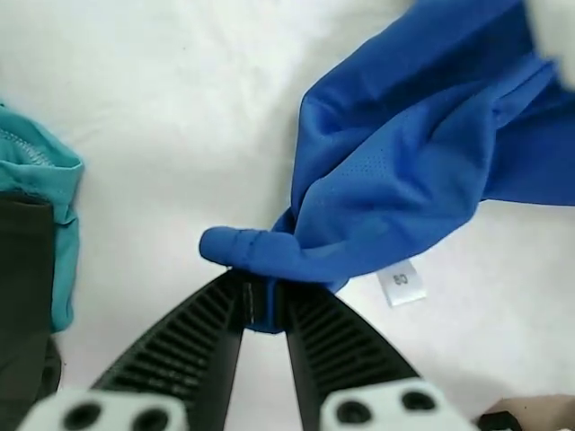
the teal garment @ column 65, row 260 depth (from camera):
21.1cm
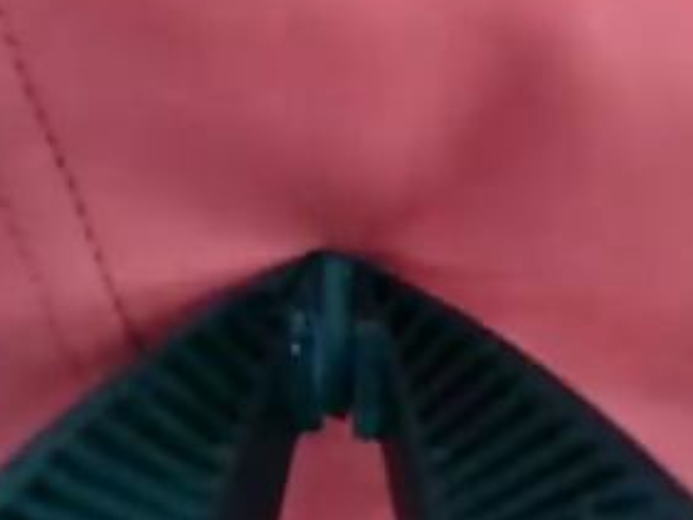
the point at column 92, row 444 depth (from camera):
10.0cm
